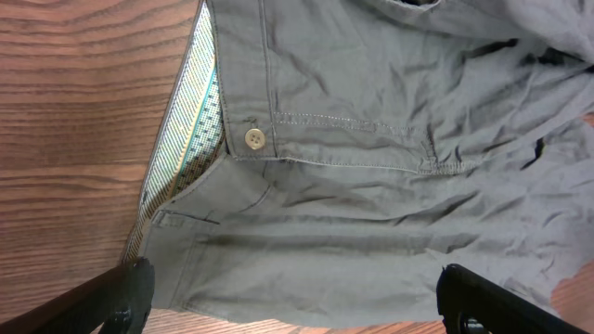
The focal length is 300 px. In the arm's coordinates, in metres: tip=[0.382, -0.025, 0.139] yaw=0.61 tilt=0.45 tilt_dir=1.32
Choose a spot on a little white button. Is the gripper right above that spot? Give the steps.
Little white button: at (254, 134)
Spot straight below the gripper: (232, 182)
Offset right in the picture ≈ 0.017 m
Offset up in the picture ≈ 0.035 m
Picture right, in the arm's axes = (cos(yaw), sin(yaw)) = (cos(0.61), sin(0.61)) = (0.820, 0.573)
Picture up, in the arm's axes = (-sin(yaw), cos(yaw)) = (-0.573, 0.820)
Move = offset right × picture right + offset up × picture up = 0.017 × (0.820, 0.573) + 0.035 × (-0.573, 0.820) = (-0.006, 0.038) m
Goal = tip + move = (0.382, -0.025) + (-0.006, 0.038) = (0.376, 0.013) m
Distance to move = √((-0.006)² + 0.038²) = 0.038 m
Lined up (within 0.02 m)? 0.038 ≥ 0.02, so no
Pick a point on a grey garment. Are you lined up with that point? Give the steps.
Grey garment: at (401, 182)
Spot straight below the gripper: (232, 182)
Offset right in the picture ≈ 0.152 m
Offset up in the picture ≈ -0.009 m
Picture right, in the arm's axes = (cos(yaw), sin(yaw)) = (cos(0.61), sin(0.61)) = (0.820, 0.573)
Picture up, in the arm's axes = (-sin(yaw), cos(yaw)) = (-0.573, 0.820)
Move = offset right × picture right + offset up × picture up = 0.152 × (0.820, 0.573) + (-0.009) × (-0.573, 0.820) = (0.130, 0.080) m
Goal = tip + move = (0.382, -0.025) + (0.130, 0.080) = (0.512, 0.055) m
Distance to move = √(0.130² + 0.080²) = 0.153 m
Lined up (within 0.02 m)? 0.153 ≥ 0.02, so no
